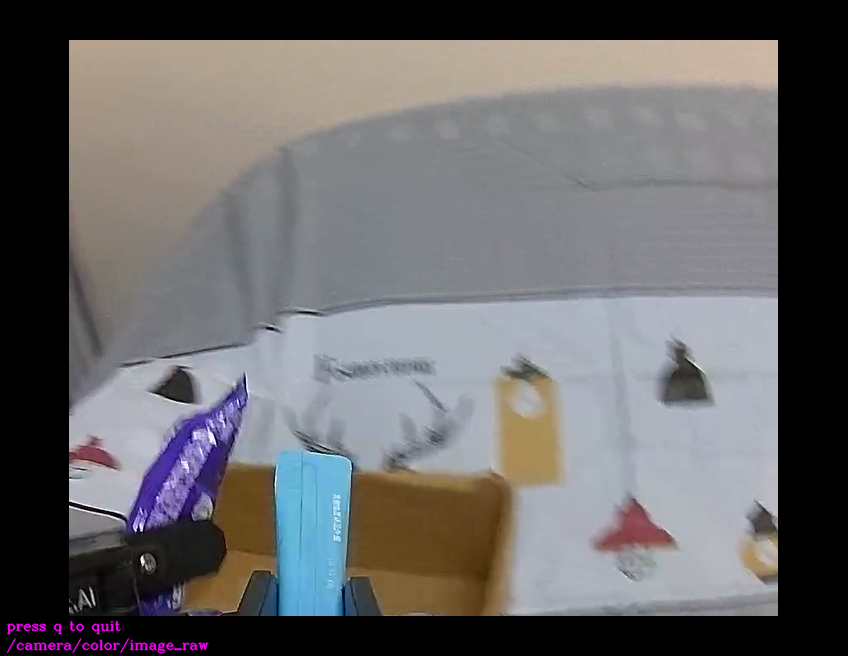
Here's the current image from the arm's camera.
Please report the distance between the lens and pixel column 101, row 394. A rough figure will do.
64 centimetres.

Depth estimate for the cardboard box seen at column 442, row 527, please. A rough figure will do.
48 centimetres.

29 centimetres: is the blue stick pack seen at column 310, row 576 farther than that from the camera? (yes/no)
No.

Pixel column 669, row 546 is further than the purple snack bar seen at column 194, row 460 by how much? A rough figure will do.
31 centimetres.

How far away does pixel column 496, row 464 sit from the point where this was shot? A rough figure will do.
58 centimetres.

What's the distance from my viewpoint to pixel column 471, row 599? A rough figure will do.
47 centimetres.

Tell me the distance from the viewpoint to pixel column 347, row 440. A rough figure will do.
61 centimetres.

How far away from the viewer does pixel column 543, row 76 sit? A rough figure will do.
81 centimetres.

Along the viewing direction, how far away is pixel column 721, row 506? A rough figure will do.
53 centimetres.

